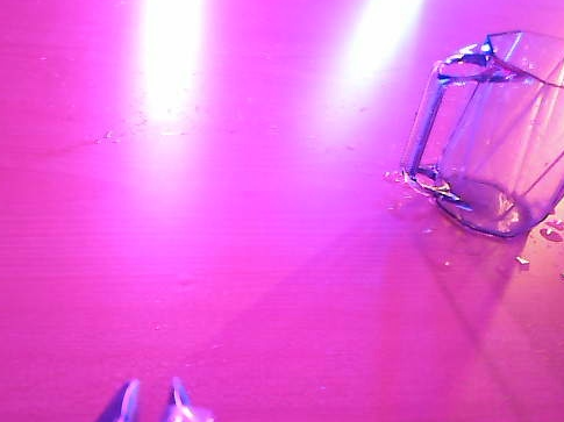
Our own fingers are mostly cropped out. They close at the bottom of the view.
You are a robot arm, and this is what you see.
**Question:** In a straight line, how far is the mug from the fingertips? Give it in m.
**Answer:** 0.271 m

